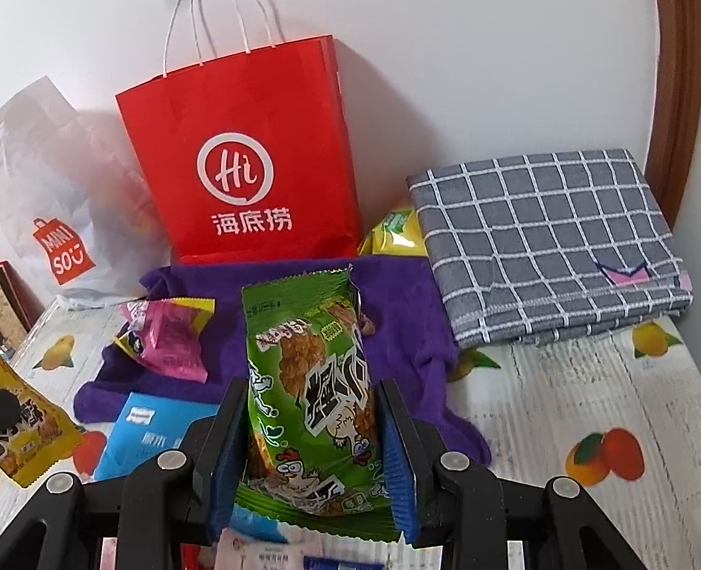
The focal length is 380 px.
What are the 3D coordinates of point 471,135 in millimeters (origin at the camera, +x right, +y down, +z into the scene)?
(156, -188, 439)

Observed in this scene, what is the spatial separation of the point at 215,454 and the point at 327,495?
0.037 m

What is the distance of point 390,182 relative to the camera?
0.485 m

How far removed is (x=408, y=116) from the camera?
16.95 inches

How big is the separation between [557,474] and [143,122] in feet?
1.646

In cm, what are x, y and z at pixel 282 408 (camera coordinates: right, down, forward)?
(-1.6, 2.9, 8.6)

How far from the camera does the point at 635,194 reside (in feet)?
1.297

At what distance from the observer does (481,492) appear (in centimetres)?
6.7

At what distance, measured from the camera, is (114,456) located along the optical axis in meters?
0.224

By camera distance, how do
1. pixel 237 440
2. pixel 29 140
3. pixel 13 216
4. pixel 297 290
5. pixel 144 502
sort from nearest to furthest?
1. pixel 144 502
2. pixel 237 440
3. pixel 297 290
4. pixel 29 140
5. pixel 13 216

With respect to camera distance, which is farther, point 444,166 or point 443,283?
point 444,166

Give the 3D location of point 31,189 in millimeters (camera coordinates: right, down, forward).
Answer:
(-370, -116, 320)

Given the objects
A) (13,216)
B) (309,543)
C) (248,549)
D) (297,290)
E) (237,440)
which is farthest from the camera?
(13,216)

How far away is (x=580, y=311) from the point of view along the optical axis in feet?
1.065

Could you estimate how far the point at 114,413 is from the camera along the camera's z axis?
0.303 metres

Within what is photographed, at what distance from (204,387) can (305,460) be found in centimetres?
28.5

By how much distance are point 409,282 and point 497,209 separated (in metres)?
0.141

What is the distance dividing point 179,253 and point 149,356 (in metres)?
0.167

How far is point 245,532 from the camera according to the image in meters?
0.204

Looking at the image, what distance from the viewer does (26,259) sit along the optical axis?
0.416 m

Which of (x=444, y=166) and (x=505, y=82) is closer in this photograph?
(x=505, y=82)

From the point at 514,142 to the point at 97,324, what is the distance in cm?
60.7

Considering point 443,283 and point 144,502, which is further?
point 443,283
